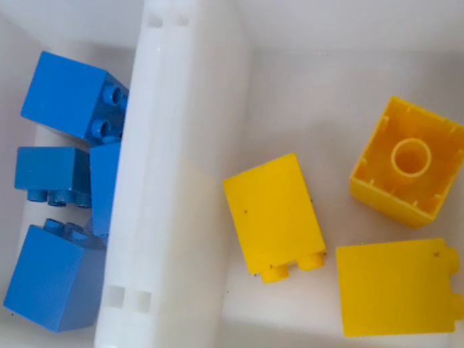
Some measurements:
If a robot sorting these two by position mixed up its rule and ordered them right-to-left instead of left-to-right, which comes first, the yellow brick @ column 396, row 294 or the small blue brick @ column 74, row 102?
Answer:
the yellow brick
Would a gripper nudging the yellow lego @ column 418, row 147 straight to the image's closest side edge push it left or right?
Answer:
right
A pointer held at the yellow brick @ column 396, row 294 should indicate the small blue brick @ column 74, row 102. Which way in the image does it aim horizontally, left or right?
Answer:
left
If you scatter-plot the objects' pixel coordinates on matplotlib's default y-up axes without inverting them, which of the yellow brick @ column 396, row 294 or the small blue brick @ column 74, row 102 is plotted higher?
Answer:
the yellow brick
